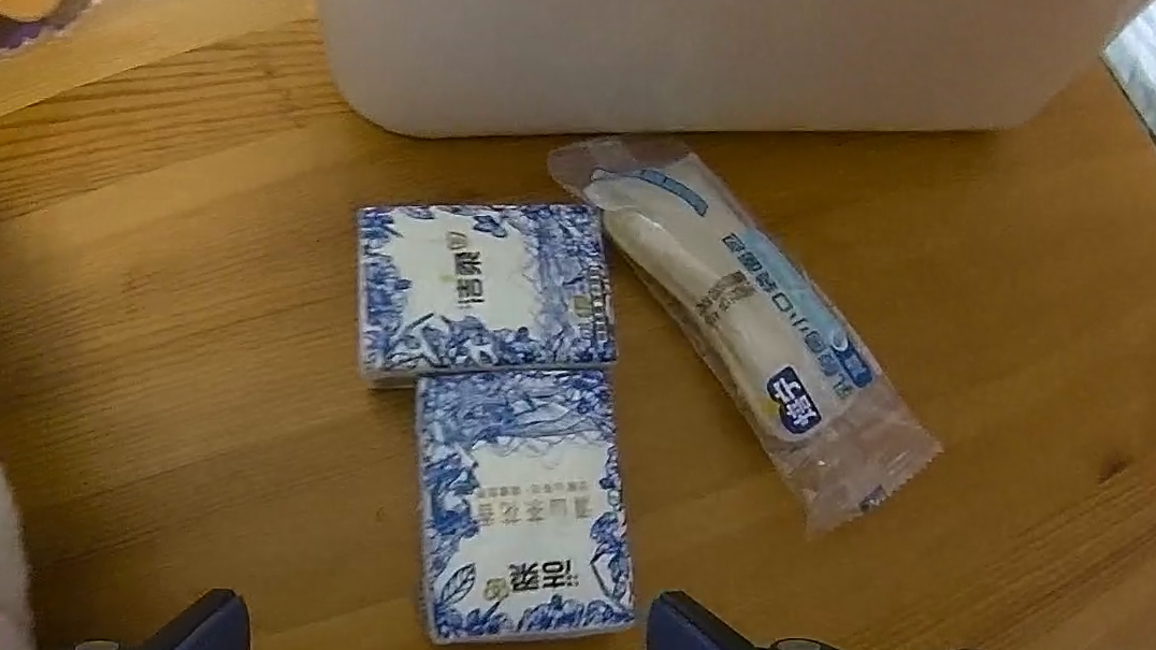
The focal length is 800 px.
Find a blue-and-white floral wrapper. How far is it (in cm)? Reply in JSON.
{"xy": [526, 555], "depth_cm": 16.9}
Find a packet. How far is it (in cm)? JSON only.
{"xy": [819, 401], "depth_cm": 18.4}
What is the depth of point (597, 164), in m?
0.210
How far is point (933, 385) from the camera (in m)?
0.196
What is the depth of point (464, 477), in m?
0.174
